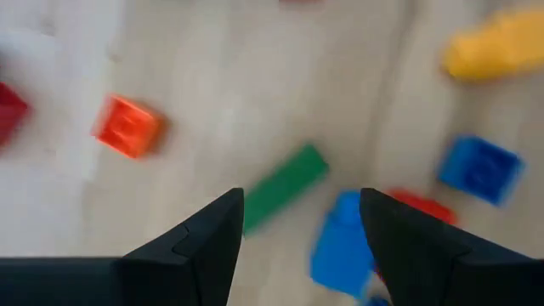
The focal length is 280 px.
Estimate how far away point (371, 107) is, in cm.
18.9
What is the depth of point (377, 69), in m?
0.186
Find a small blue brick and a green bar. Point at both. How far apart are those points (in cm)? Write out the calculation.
Small blue brick: pixel (482, 168), depth ≈ 16.9 cm
Green bar: pixel (293, 177), depth ≈ 18.2 cm
Offset across the image ≈ 11.6 cm
Depth offset = 18.2 − 16.9 = 1.3 cm
Total distance = √(offset across the image² + depth offset²) = √(11.6² + 1.3²) = 11.7 cm
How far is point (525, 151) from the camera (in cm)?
18.6
